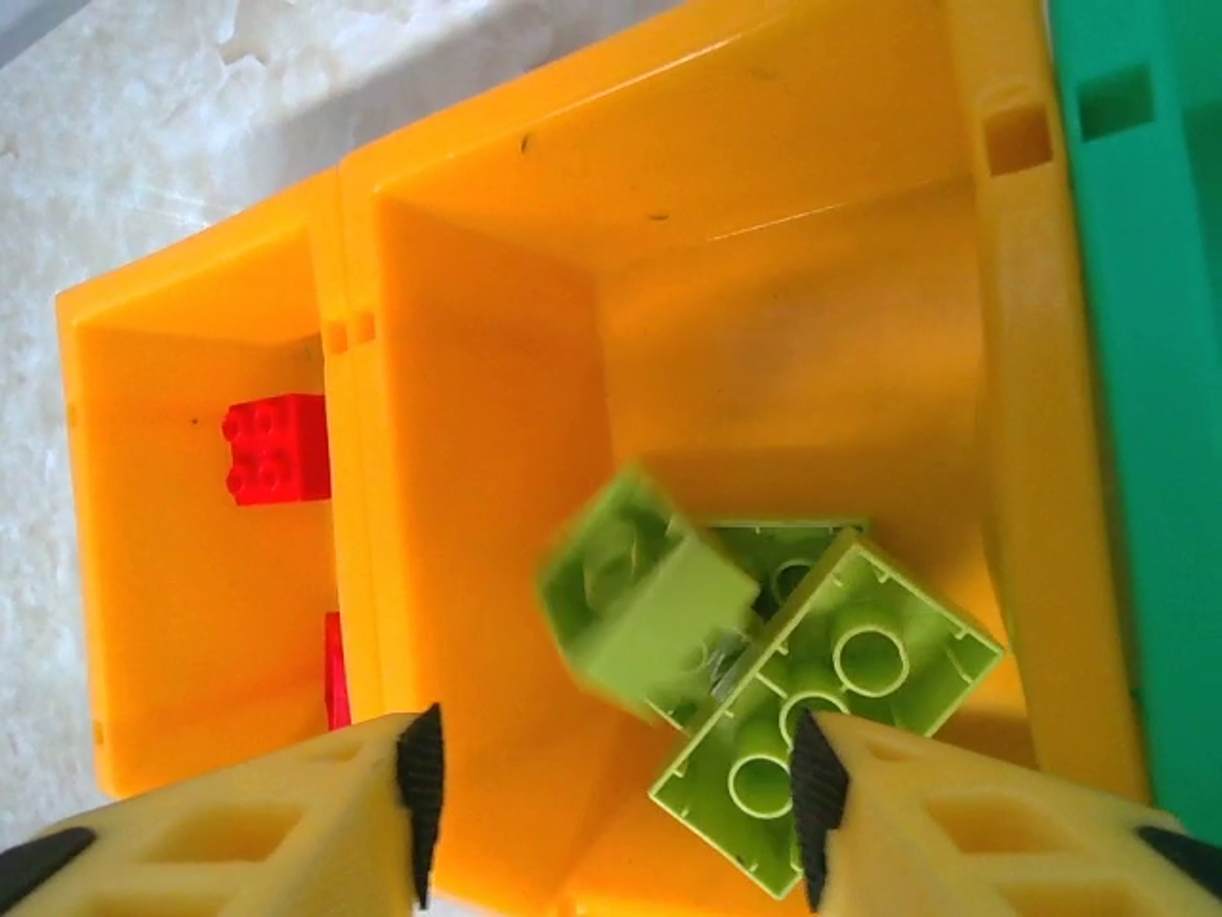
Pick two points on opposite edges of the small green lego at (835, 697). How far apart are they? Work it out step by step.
Real span ≈ 6.6 cm
Edge pixels: (713, 846), (924, 591)
Apparent span = √((924 − 713)² + (846 − 591)²) = 331 px
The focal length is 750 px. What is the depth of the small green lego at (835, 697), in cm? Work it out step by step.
Depth = focal length × real span / apparent span = 750 × 6.6 / 331 = 15.0 cm
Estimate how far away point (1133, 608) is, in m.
0.082
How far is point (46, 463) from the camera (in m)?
0.388
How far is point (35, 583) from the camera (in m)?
0.400
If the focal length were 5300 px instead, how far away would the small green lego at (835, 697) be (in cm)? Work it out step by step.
Depth = focal length × real span / apparent span = 5300 × 6.6 / 331 = 105.7 cm
